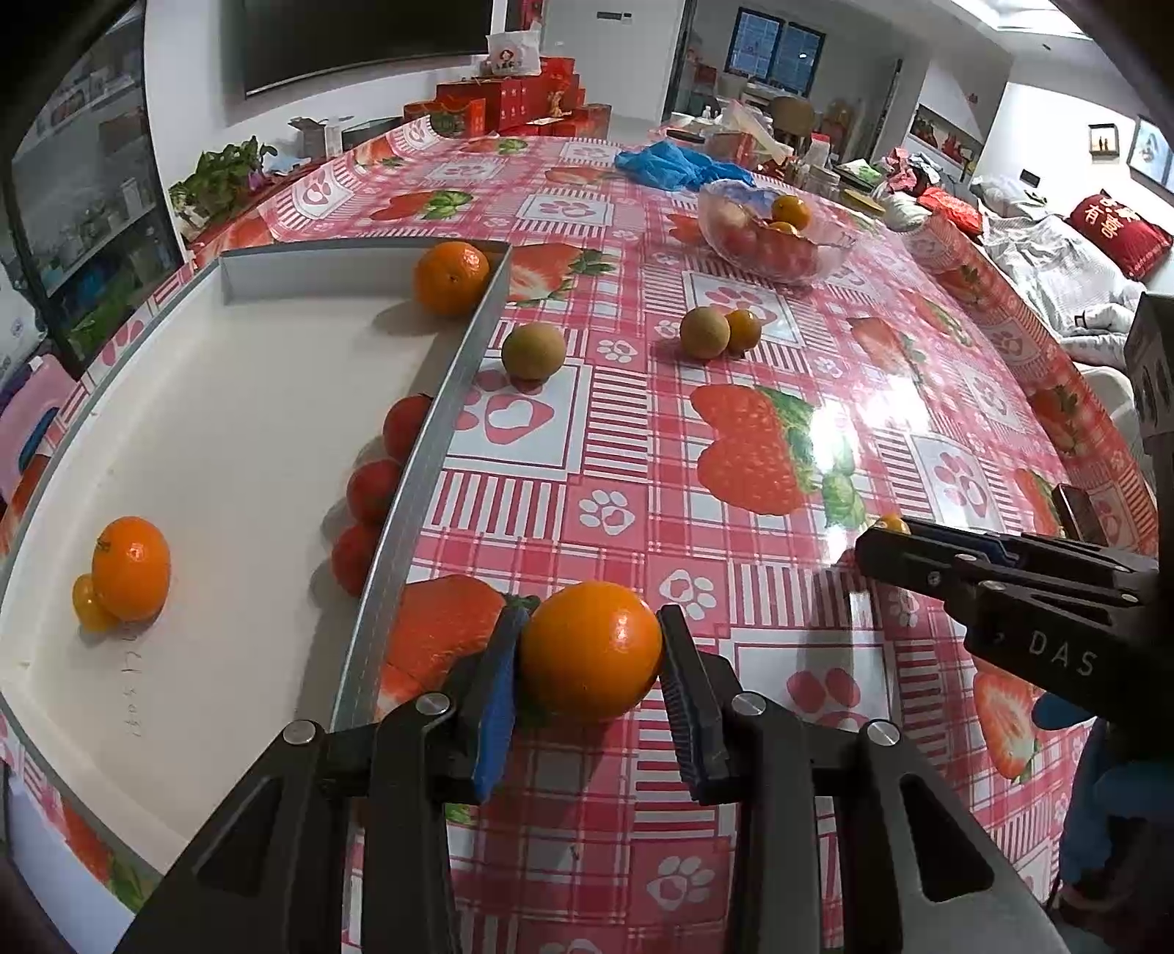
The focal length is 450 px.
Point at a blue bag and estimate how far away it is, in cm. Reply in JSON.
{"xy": [679, 166], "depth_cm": 39.2}
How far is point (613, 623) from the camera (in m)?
0.099
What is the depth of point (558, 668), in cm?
9.5
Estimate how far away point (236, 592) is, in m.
0.122
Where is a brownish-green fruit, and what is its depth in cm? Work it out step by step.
Pixel: (534, 353)
Edge pixels: (500, 355), (565, 355)
Span in pixels = 565 − 500 = 65 px
Physical span ≈ 2.8 cm
Depth = focal length × physical span ÷ span in pixels = 450 × 2.8 ÷ 65 = 19.4 cm
